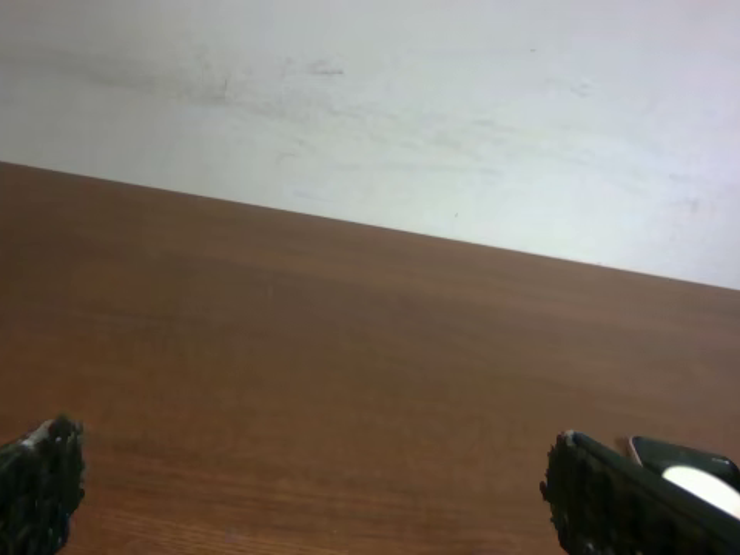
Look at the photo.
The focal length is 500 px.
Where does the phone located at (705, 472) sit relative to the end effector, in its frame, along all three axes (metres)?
0.258 m right; 0.193 m down; 0.173 m forward
